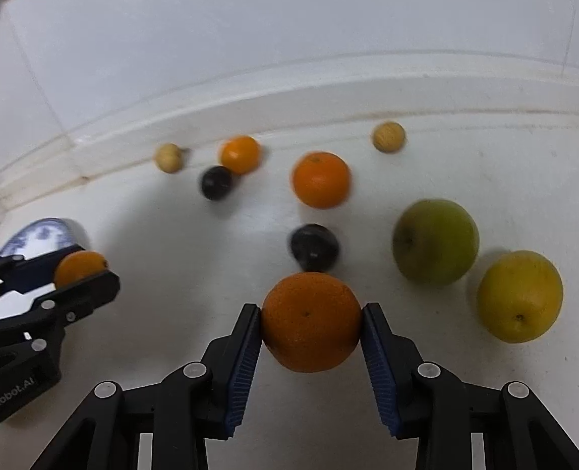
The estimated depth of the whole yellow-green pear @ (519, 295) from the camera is 11.3 centimetres.
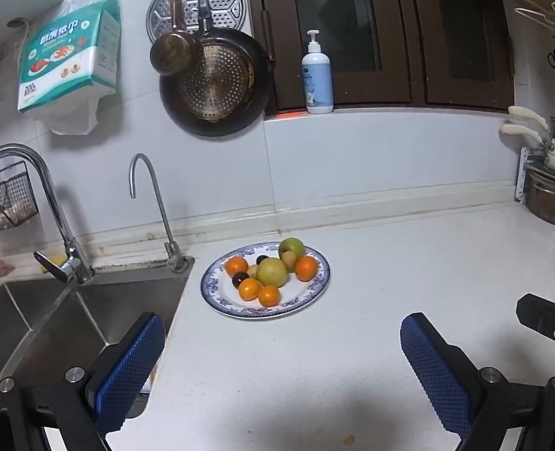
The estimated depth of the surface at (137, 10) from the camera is 43.0 centimetres.
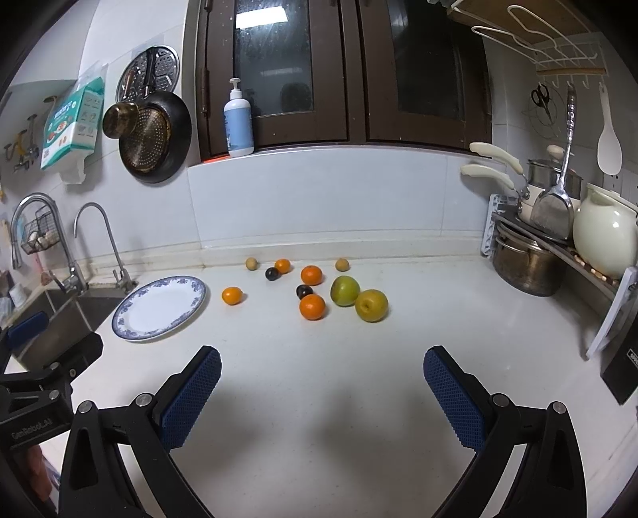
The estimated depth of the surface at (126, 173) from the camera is 44.5 centimetres.
